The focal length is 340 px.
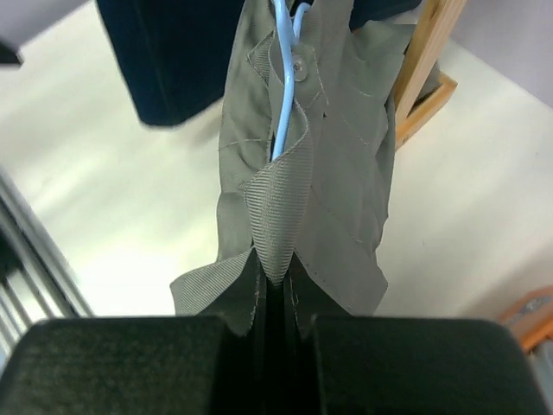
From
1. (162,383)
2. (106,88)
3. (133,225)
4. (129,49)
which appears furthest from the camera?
(106,88)

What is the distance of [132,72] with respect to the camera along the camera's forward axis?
0.36 metres

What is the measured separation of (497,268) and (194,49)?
0.47m

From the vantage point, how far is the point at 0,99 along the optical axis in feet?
1.95

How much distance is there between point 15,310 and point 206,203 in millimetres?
311

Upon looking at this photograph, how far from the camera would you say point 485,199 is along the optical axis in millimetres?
483

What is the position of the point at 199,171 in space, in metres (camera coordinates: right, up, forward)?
(-0.126, 0.062, 0.527)

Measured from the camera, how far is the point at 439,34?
0.31m

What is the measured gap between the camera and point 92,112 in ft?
1.89

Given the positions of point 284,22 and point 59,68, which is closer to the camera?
point 284,22

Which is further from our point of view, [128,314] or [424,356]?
[128,314]

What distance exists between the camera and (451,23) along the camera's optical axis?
1.016 feet

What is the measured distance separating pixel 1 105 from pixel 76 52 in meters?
0.16

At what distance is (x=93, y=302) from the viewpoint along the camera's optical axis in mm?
476

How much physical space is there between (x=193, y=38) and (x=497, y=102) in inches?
18.42

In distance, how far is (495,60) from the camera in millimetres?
534

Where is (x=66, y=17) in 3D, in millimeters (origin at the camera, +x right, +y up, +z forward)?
(-414, 375, 648)

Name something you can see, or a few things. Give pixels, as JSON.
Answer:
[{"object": "hanger wire", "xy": [287, 79]}]
